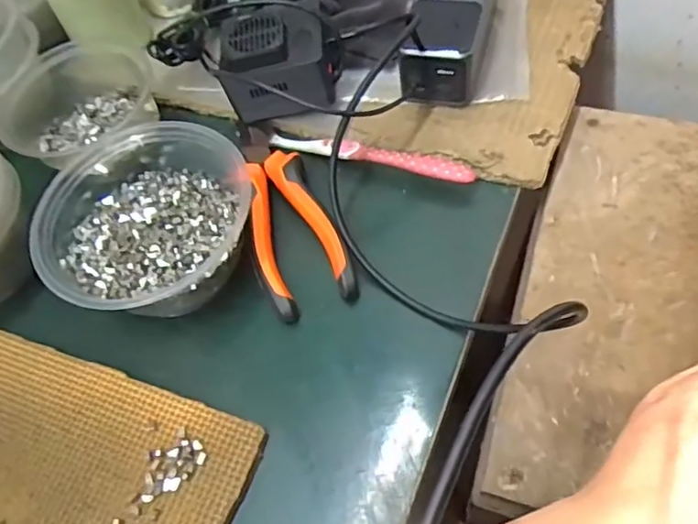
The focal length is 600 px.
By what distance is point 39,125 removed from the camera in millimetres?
460

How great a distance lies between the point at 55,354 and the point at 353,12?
1.078 feet

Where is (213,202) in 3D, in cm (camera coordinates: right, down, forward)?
(-8.8, -3.8, 39.2)

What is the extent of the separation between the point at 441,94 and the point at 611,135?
13.1 cm

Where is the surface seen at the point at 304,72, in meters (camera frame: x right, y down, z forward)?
(-0.031, -0.133, 0.425)

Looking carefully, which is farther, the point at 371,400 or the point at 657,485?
the point at 371,400

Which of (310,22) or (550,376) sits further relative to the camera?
(310,22)

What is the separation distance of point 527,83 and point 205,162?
24.1 centimetres

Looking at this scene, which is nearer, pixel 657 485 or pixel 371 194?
pixel 657 485

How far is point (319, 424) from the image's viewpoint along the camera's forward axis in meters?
0.345

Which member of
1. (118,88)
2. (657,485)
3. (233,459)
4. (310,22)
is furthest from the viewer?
(118,88)

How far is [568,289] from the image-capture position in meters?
0.389

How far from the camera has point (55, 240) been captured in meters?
0.375

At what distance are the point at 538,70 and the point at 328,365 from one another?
273 millimetres

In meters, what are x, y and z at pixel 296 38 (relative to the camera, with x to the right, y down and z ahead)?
(-0.037, -0.159, 0.427)

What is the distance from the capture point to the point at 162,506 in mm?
323

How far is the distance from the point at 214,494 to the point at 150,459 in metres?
0.042

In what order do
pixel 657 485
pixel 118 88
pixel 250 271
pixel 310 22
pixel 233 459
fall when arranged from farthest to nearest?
pixel 118 88, pixel 310 22, pixel 250 271, pixel 233 459, pixel 657 485

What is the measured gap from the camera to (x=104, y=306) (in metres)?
0.345

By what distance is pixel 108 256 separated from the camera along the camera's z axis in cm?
36.8

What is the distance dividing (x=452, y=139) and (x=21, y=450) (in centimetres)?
33.8

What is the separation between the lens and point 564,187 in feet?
1.410

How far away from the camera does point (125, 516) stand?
0.324 metres
